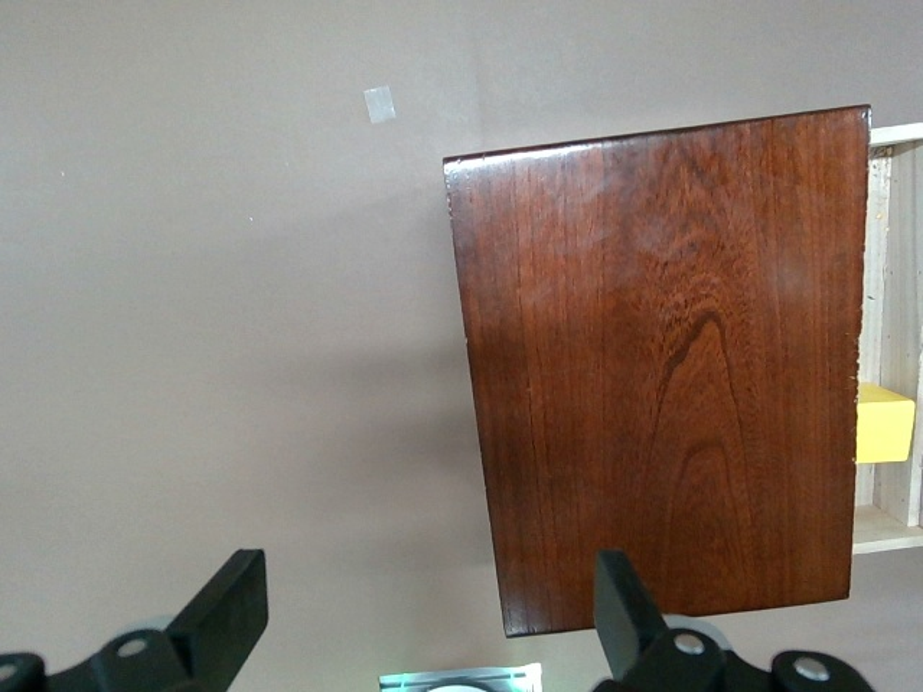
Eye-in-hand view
> How far from the tips of my gripper is the yellow block?
41.7cm.
